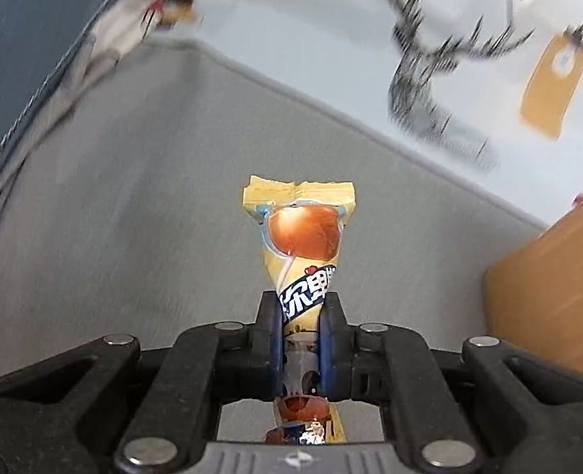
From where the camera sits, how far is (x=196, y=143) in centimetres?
30.7

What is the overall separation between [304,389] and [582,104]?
0.525 m

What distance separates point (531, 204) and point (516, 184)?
0.079 feet

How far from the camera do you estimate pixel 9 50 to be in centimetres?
17.6

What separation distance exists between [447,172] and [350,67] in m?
0.125

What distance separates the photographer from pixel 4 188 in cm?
23.3

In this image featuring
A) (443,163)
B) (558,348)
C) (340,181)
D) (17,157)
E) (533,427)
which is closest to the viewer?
(533,427)

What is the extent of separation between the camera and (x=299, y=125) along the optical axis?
359 millimetres

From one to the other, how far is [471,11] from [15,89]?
413 millimetres

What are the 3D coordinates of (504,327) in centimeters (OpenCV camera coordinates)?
(14.6, 6.5, 32.6)

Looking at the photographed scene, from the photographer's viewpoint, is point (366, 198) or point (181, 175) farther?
point (366, 198)

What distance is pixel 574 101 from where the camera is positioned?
0.494 meters

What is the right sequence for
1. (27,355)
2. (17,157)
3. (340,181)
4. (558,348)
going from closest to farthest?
(27,355) → (17,157) → (558,348) → (340,181)

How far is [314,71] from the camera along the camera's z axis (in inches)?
15.82

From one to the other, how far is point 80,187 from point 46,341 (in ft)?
0.293

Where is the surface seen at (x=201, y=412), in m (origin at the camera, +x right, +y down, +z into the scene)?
(-0.014, 0.027, 0.074)

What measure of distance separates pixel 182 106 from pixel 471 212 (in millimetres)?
241

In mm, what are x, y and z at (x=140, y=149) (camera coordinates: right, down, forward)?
(-90, -50, 289)

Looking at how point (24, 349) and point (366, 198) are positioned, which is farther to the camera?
point (366, 198)

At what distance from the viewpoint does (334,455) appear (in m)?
0.064

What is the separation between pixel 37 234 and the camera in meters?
0.231

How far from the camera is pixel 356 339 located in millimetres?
111

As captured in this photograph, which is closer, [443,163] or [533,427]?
[533,427]
